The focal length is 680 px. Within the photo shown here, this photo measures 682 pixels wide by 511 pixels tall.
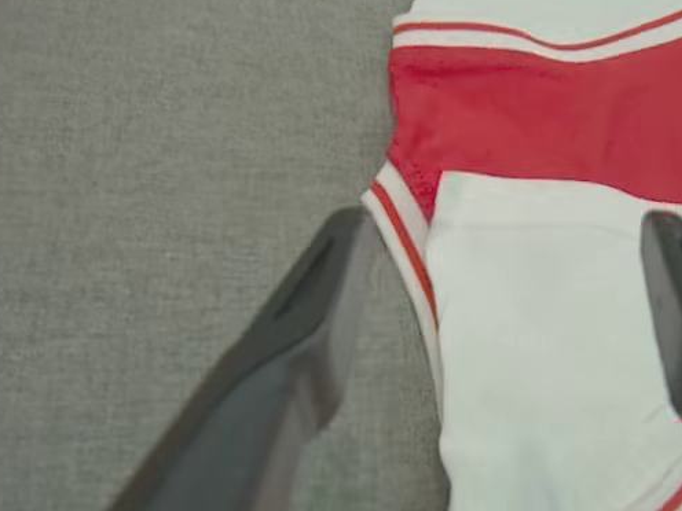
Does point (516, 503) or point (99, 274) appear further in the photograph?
point (99, 274)

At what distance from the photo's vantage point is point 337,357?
0.088 m

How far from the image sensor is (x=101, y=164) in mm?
216

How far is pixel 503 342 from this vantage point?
0.189 m

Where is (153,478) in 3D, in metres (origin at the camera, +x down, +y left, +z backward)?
(0.021, 0.017, -0.070)

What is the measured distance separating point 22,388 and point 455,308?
111mm

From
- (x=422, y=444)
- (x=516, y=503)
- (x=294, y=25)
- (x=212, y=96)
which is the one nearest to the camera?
(x=516, y=503)

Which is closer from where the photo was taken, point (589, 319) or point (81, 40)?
point (589, 319)

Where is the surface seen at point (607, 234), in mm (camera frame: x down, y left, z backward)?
(-6, -87, -208)

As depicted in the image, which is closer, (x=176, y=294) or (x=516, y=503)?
(x=516, y=503)

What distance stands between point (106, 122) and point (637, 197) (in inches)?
6.90

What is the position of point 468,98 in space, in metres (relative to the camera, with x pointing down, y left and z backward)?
(-0.057, -0.045, -0.235)

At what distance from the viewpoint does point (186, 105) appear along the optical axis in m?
0.230

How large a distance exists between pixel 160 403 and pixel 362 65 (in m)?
0.134

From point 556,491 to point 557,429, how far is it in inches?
0.64

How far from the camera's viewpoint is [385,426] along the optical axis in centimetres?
18.7

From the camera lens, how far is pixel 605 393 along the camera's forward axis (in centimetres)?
18.3

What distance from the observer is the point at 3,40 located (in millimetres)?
235

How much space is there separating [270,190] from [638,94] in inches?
5.77

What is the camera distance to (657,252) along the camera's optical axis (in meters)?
0.090

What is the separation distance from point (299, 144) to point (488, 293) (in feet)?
0.263

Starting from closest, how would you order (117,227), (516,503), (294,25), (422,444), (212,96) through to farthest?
(516,503) < (422,444) < (117,227) < (212,96) < (294,25)

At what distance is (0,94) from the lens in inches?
8.86
